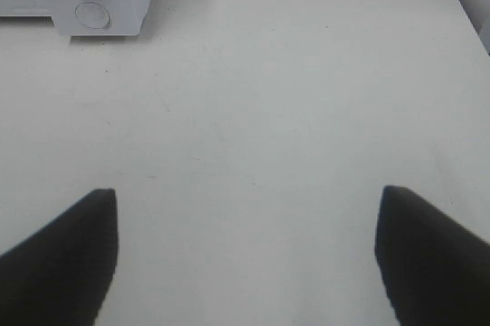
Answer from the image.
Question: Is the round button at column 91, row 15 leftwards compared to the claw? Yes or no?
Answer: Yes.

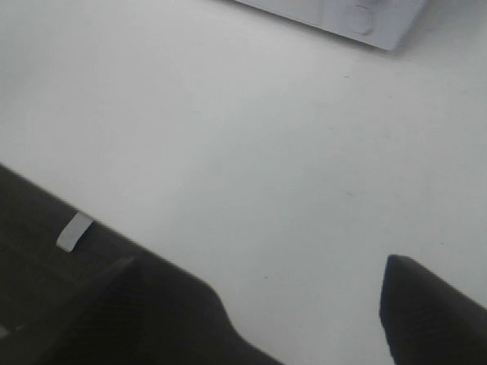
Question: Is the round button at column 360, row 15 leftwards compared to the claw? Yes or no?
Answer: No.

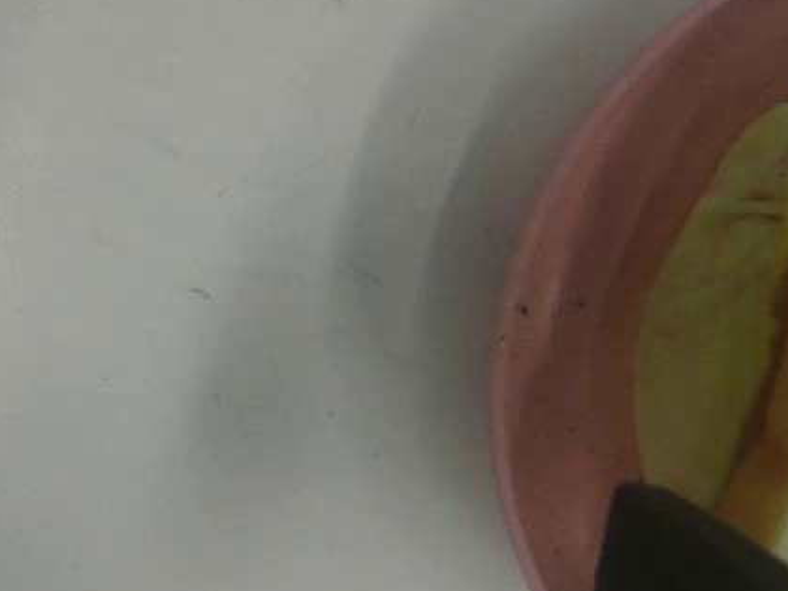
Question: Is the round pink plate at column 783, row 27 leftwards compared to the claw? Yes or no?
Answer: No.

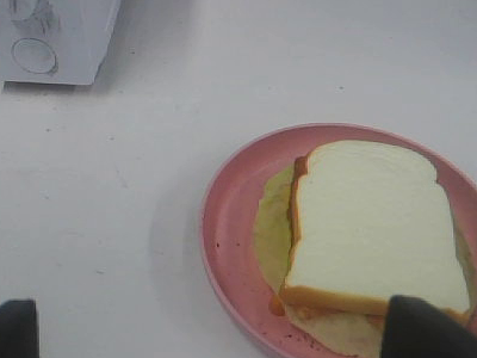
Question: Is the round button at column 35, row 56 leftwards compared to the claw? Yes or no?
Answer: Yes.

